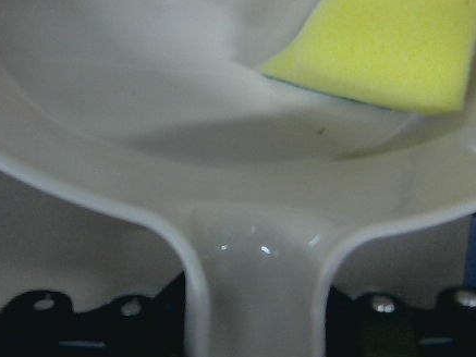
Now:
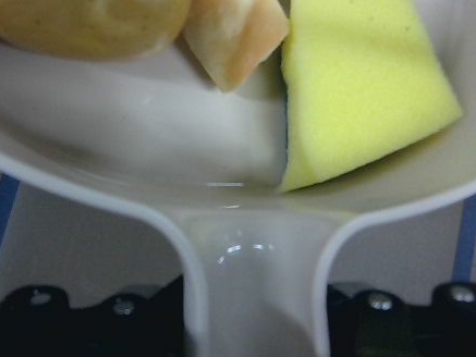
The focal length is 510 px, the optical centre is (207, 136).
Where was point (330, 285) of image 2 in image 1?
on the gripper
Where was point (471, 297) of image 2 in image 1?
on the gripper
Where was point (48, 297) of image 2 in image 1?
on the gripper
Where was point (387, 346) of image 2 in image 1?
on the gripper
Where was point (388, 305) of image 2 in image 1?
on the gripper
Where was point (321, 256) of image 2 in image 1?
moved
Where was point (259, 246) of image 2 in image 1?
moved
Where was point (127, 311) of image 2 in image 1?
on the gripper
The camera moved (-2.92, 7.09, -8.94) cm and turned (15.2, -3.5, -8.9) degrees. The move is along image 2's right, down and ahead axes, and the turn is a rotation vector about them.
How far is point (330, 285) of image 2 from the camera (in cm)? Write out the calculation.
Match in image 1: it moves with the camera, so can't triangulate
Estimated depth ~ 11.8 cm
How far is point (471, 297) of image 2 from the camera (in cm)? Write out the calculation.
Match in image 1: it moves with the camera, so can't triangulate
Estimated depth ~ 10.3 cm
